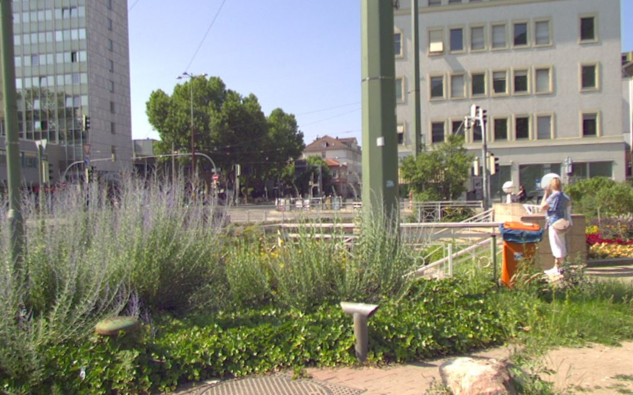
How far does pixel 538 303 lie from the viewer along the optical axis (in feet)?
21.6

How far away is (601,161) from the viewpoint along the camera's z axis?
49.2 m

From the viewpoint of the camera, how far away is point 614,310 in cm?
676

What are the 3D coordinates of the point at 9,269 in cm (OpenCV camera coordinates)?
(-253, 58, 477)

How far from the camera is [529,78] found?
1965 inches

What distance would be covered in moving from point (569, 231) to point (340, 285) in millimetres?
5833

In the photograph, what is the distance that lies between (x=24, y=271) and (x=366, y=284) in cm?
300

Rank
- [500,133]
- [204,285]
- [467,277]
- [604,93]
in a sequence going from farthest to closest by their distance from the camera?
[500,133], [604,93], [467,277], [204,285]

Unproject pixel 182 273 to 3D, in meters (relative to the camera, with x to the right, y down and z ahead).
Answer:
(-1.36, 0.75, 6.01)

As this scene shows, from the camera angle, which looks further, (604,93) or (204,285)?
(604,93)

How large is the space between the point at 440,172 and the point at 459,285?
1967 centimetres

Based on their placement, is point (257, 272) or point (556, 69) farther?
point (556, 69)

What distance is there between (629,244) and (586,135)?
38604 millimetres

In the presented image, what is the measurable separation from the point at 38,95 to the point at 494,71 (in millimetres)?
55593

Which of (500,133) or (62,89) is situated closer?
(500,133)

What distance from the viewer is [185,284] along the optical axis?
6.35 m

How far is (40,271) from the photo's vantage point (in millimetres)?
4998

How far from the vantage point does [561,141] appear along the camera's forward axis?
49.6 meters

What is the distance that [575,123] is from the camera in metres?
49.5

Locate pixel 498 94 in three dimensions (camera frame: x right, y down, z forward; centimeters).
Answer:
(1452, -804, 5040)

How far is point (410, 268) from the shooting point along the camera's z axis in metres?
5.95

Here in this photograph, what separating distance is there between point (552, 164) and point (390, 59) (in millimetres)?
46151

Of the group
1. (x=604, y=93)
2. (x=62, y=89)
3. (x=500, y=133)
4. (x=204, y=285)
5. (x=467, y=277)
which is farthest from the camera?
(x=62, y=89)
